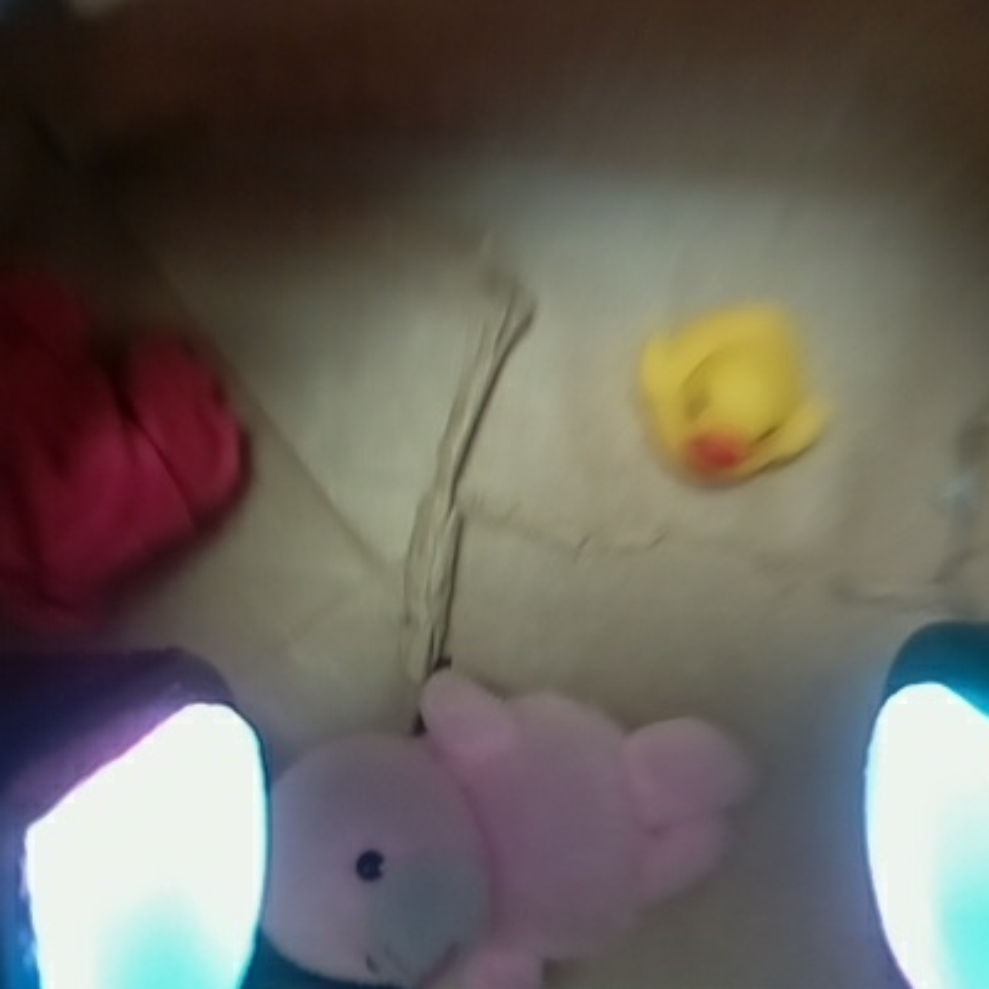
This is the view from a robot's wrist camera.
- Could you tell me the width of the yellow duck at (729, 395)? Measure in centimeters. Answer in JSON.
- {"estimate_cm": 3.2}
